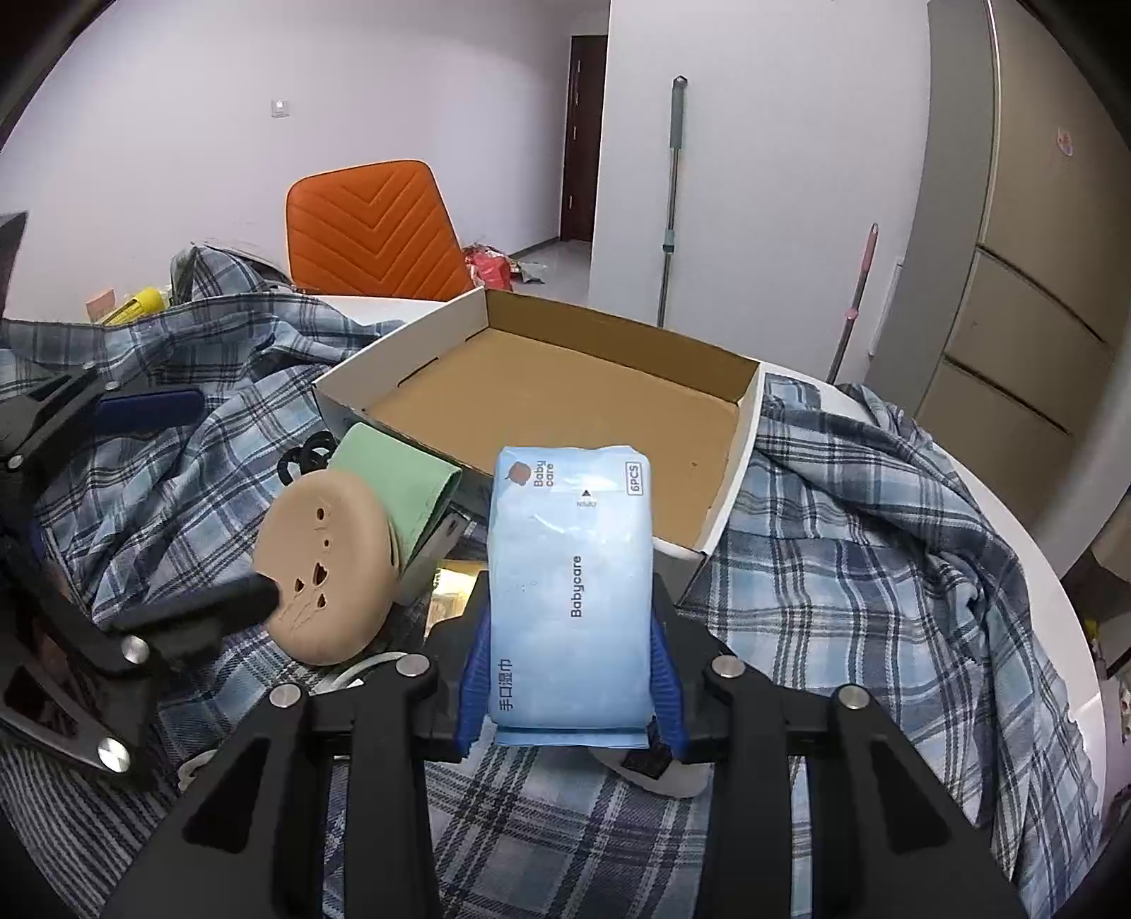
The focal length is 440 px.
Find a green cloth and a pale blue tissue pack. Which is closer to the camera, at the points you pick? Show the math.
Green cloth: pixel (414, 483), depth ~ 17.3 cm
Pale blue tissue pack: pixel (571, 514), depth ~ 10.9 cm
Depths: 10.9 < 17.3
Answer: pale blue tissue pack
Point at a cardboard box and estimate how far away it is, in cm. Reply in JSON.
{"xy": [493, 371], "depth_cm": 32.1}
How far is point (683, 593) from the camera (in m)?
0.179
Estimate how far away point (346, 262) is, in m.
0.741
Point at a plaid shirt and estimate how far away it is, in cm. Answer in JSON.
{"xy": [857, 563], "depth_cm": 20.6}
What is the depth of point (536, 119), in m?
2.664
